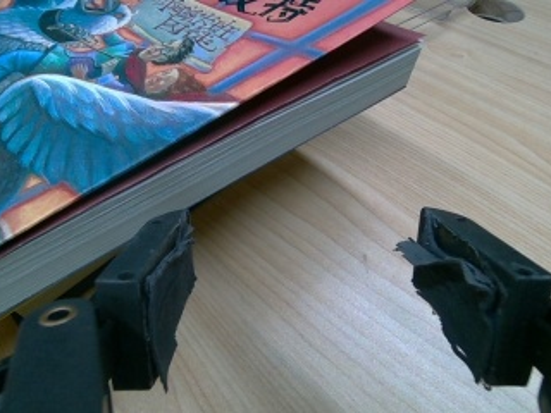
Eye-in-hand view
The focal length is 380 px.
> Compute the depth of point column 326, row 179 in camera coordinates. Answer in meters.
I'd estimate 0.20 meters.
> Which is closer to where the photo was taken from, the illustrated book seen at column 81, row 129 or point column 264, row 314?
The closer one is the illustrated book seen at column 81, row 129.
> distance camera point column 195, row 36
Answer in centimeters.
Roughly 14 centimeters.
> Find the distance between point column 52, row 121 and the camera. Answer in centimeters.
12 centimeters or so.
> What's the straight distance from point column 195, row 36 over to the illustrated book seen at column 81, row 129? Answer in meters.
About 0.06 meters.
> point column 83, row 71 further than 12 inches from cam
nope
